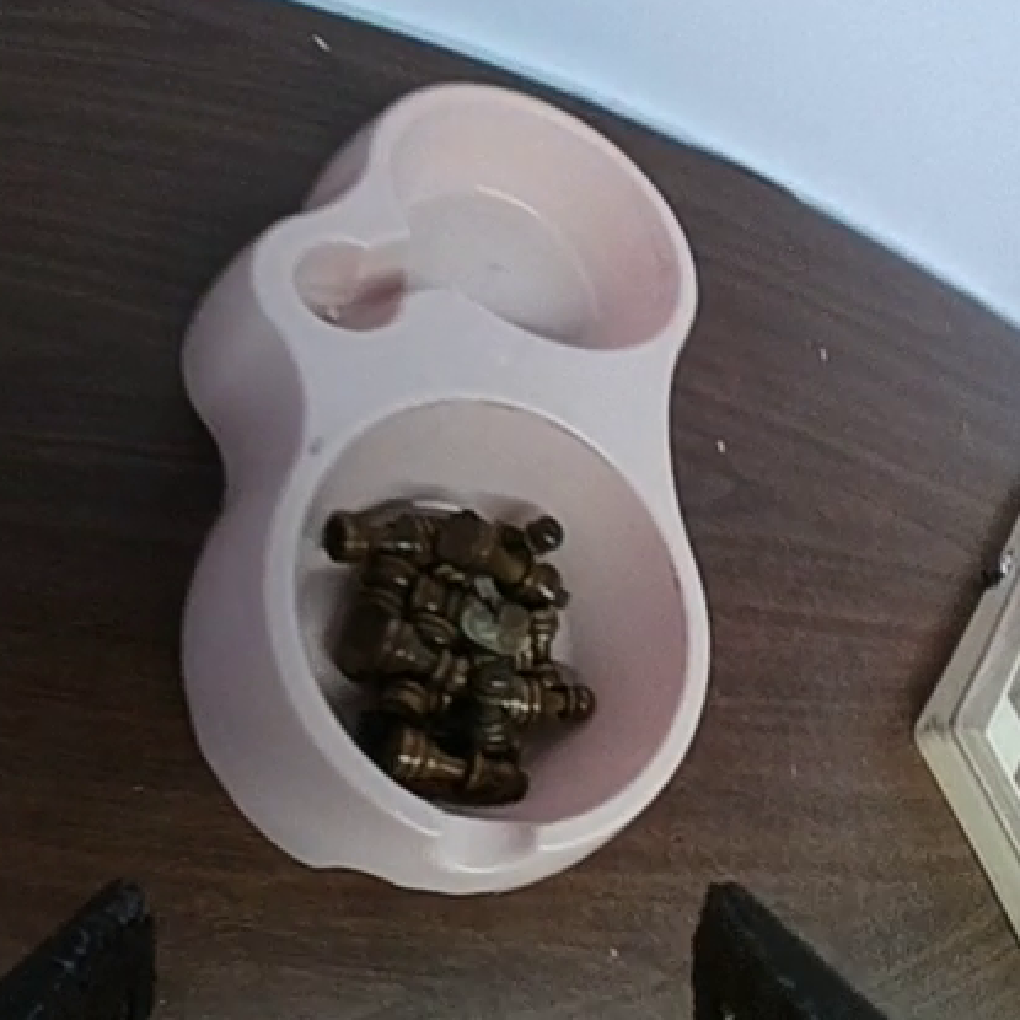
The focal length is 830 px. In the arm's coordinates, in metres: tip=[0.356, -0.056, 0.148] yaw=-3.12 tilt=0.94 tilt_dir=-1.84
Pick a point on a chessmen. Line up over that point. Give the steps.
Chessmen: pixel (448, 632)
Where the gripper would land: (243, 901)
Gap right in the image ~ 0.050 m
Gap up in the image ~ 0.079 m
Image right, in the arm's axes = (cos(yaw), sin(yaw)) = (cos(-3.12), sin(-3.12)) = (-1.000, -0.022)
Image up, in the arm's axes = (-sin(yaw), cos(yaw)) = (0.022, -1.000)
Move = gap right * image right + gap up * image up = 0.050 * (-1.000, -0.022) + 0.079 * (0.022, -1.000) = (-0.048, -0.080) m
Target = tip + move = (0.356, -0.056) + (-0.048, -0.080) = (0.308, -0.136) m
Length of the move = sqrt((-0.048)**2 + (-0.080)**2) = 0.093 m
Lined up before the move (within 0.02 m)? 0.093 >= 0.02, so no
